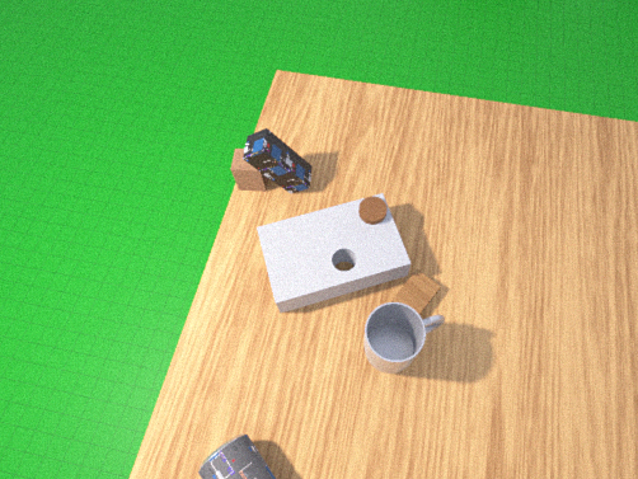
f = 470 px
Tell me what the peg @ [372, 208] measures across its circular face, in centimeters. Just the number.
4.5
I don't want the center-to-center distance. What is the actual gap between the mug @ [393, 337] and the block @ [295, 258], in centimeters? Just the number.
6.2
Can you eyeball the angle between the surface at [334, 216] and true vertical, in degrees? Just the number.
90
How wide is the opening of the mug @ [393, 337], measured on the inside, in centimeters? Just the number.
7.6
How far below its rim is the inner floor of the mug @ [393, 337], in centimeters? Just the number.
9.5
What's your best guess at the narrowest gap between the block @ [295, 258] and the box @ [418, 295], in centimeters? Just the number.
0.7
